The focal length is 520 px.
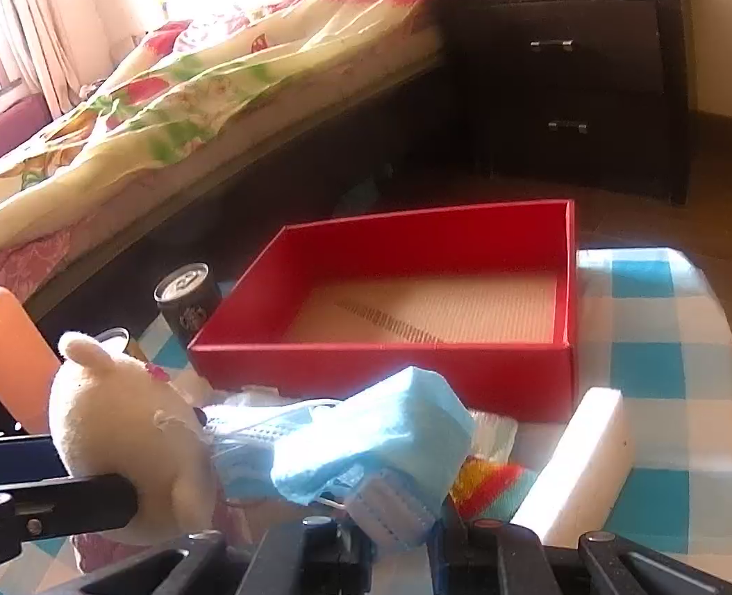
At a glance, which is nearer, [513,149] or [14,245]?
[14,245]

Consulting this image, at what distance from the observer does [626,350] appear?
13.46 inches

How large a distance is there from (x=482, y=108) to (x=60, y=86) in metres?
2.422

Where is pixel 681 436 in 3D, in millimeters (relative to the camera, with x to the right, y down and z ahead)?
(197, 80, 271)

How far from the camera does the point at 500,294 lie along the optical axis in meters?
0.435

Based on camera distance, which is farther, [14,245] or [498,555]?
[14,245]

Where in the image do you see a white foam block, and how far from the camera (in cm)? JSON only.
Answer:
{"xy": [580, 465], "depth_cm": 22.5}

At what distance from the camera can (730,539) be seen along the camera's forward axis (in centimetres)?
20.9

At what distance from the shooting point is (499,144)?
116.9cm

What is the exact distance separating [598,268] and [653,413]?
0.558 feet

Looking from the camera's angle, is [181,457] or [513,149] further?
[513,149]

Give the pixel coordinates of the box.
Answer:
(392,368)

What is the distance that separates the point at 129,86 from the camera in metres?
0.914

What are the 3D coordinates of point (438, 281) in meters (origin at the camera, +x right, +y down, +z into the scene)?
(0.066, -0.015, 0.476)

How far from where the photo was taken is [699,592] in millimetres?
57

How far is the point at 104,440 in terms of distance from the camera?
0.153 m

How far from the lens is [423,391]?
0.116 metres

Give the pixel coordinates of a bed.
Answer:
(149, 103)

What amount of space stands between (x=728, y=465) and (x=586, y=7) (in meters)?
0.911

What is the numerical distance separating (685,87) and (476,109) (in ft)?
1.600

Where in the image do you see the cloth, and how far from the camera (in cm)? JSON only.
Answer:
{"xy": [670, 381], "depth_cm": 30.7}
